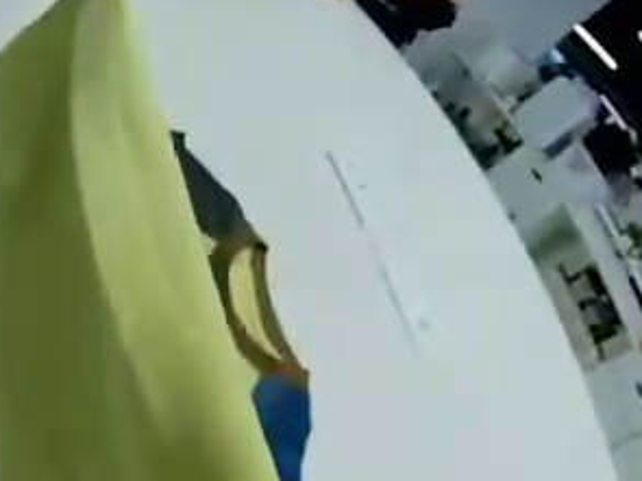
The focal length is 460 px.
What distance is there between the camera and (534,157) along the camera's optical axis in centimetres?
224.7

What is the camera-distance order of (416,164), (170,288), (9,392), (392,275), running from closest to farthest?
(170,288) → (9,392) → (392,275) → (416,164)

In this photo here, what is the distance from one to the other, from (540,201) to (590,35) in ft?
11.634

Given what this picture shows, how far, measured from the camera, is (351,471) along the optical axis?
0.325m

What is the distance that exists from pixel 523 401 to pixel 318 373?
379 millimetres

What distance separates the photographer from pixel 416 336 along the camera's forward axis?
485 millimetres

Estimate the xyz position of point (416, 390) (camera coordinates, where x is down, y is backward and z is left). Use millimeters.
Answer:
(145, -433, -97)

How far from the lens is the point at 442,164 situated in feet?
2.888

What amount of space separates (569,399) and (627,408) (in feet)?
5.033

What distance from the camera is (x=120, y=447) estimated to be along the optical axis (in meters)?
0.135

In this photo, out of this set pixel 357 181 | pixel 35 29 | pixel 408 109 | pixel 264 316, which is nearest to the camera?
pixel 35 29

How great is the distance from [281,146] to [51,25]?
0.329m

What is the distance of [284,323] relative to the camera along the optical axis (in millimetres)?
366

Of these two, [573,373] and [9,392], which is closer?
[9,392]

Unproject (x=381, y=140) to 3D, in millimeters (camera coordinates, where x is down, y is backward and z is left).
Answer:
(-163, -735, -100)

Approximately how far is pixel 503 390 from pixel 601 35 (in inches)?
210.00

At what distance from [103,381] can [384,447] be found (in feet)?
0.929

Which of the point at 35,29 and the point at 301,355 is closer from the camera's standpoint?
the point at 35,29

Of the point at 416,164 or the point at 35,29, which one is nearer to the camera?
the point at 35,29

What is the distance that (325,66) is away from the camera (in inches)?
30.82

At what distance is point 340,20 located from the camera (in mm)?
1083

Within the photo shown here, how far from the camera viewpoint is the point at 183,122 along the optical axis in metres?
0.436

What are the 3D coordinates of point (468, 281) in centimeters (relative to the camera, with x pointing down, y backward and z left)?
(5.5, -65.2, -21.7)
